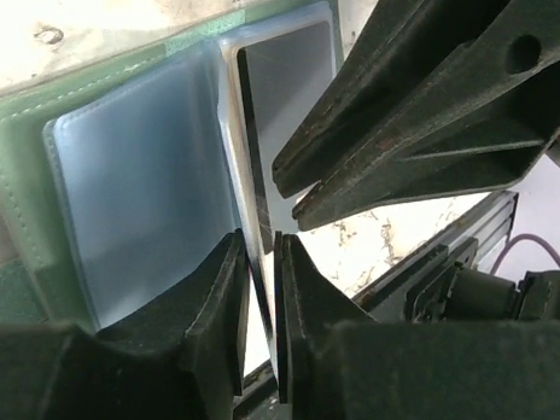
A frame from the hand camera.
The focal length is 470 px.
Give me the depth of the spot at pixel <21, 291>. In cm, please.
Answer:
12.7 cm
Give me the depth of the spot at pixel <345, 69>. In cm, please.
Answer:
14.1 cm
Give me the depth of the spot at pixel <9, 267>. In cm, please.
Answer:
12.4 cm
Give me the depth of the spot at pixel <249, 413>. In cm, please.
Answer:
24.7 cm
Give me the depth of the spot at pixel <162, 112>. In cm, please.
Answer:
14.5 cm
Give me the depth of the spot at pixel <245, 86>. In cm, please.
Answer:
17.4 cm
